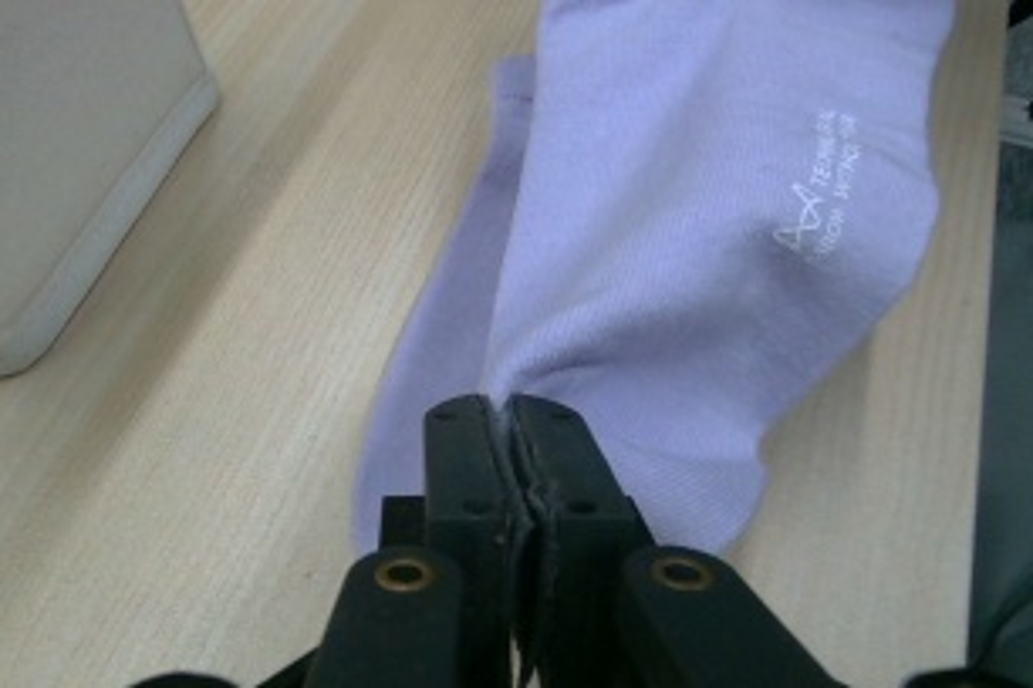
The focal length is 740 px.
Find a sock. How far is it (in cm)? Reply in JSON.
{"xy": [724, 210], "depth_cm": 10.9}
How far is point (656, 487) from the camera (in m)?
0.111
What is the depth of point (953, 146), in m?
0.206
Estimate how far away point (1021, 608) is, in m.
0.233
